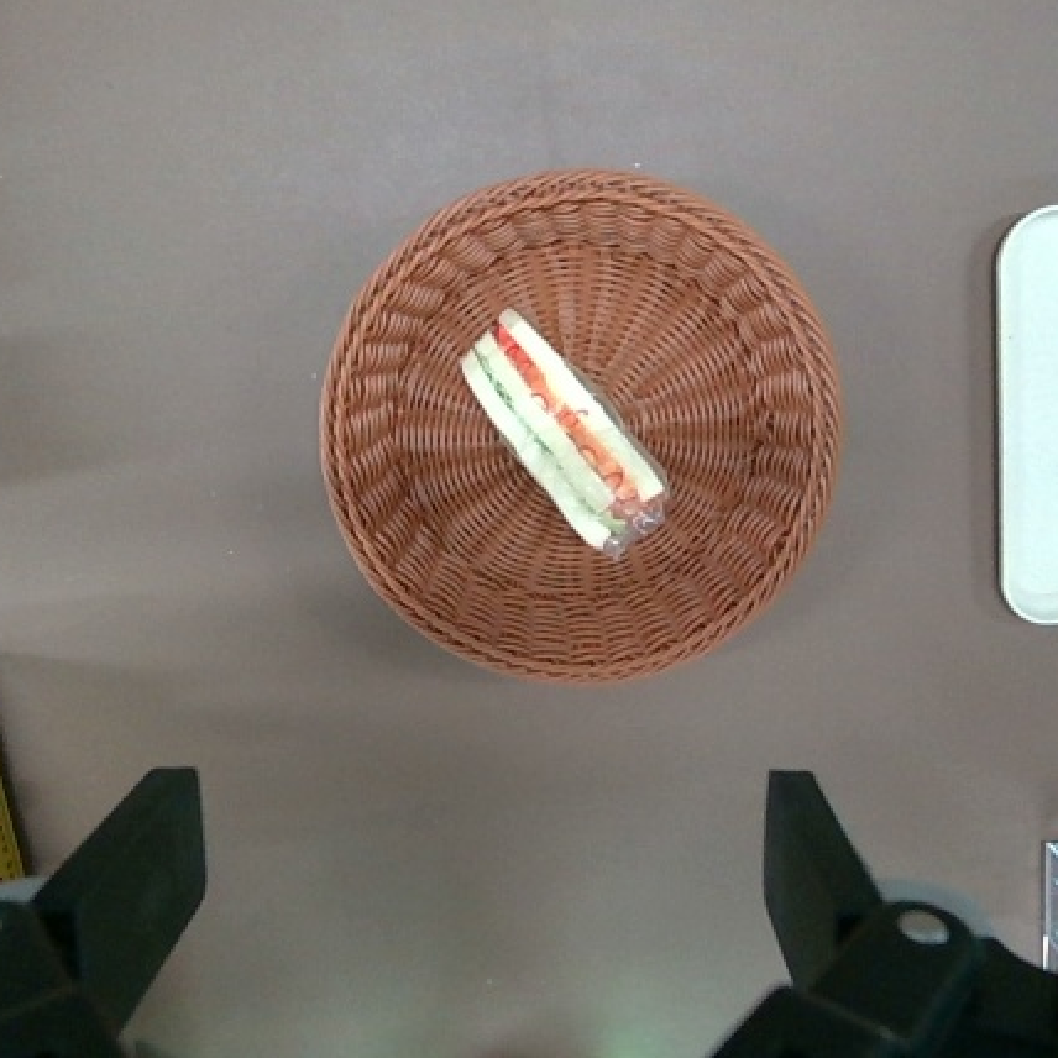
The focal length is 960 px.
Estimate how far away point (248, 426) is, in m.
0.584
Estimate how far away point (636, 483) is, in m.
0.474
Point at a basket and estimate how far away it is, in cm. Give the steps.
Pixel: (755, 307)
Edge pixels: (320, 426), (839, 426)
Apparent size = 839 - 320 = 519 px
True size ≈ 29.0 cm
Distance = focal length · true size / apparent size = 960 · 29.0 / 519 = 53.6 cm
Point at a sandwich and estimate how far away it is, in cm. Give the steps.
Pixel: (562, 433)
Edge pixels: (522, 466), (601, 402)
Apparent size = √((601 - 522)² + (466 - 402)²) = 102 px
True size ≈ 5.2 cm
Distance = focal length · true size / apparent size = 960 · 5.2 / 102 = 48.9 cm
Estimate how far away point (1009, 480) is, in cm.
60.5
